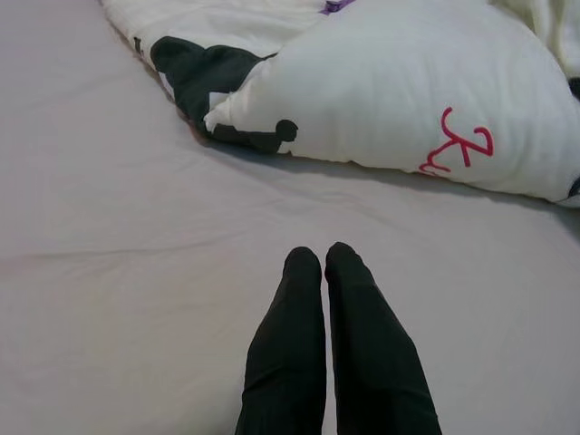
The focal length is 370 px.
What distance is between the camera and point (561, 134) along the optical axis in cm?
27.3

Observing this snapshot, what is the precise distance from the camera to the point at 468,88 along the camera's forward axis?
27.0cm

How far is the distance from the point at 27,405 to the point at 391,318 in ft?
0.585

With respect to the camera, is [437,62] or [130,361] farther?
[437,62]

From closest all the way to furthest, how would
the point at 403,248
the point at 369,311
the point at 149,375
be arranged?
1. the point at 369,311
2. the point at 149,375
3. the point at 403,248

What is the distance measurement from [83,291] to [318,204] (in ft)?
0.507

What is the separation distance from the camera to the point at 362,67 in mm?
265

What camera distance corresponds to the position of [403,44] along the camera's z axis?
10.36 inches

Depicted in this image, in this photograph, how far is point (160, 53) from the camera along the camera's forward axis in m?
0.348

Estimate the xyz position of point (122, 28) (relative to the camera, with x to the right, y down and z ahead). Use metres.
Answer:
(-0.196, -0.217, 0.421)

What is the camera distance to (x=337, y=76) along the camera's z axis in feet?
0.874

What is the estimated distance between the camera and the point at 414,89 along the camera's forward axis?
0.269 metres

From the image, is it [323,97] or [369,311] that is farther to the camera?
[323,97]

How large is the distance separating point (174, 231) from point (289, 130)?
0.111 meters

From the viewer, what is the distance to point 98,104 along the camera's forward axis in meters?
0.327

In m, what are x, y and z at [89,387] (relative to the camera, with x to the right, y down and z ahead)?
(-0.095, 0.080, 0.171)

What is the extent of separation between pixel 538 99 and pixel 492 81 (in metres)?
0.042

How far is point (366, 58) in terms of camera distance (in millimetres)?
263

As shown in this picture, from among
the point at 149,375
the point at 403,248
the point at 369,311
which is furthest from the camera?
the point at 403,248

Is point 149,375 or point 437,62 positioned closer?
point 149,375

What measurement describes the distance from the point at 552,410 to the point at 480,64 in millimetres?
226

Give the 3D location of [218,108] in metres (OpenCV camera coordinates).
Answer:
(-0.057, -0.084, 0.284)
